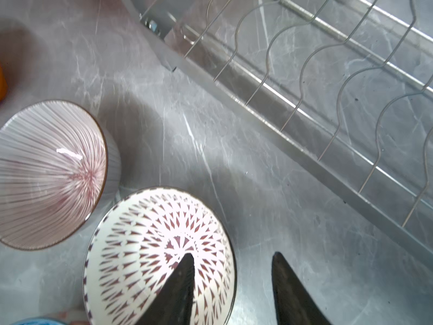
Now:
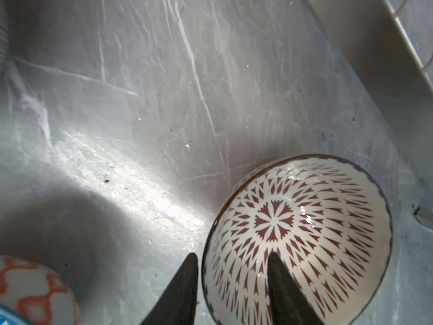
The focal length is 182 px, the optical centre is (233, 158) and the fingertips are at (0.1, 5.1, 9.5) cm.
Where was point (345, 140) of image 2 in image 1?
[342, 221]
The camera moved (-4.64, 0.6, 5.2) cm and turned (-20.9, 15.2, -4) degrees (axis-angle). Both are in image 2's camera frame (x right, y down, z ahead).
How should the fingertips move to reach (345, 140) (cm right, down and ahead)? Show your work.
In image 1: (342, 221)
Lens distortion: small
Corrected for the turn = (342, 221) rotated by (20.9, -15.2, 4) degrees = (278, 154)
Disparity in x = 278 - 345 = -67 px
Pixels from centre = 278 - 233 = 45 px
Depth = (focal length * move right - pixels from centre * move ahead) / disparity = (182 * (-4.64) - 45 * 5.2) / (-67) = (-844.48 - 234) / (-67) = -1078.48 / (-67) = 16.1 cm
Right of the camera = (x - centre x) * depth / focal length = (345 - 233) * 16.1 / 182 = 9.9 cm
Down from the camera = (y - centre y) * depth / focal length = (140 - 158) * 16.1 / 182 = -1.6 cm
Offset = (right, down, depth) - fingertips = (9.9, -1.6, 16.1) - (0.1, 5.1, 9.5) = (9.8, -6.7, 6.6) cm
Would the fingertips close on that exact spot? no
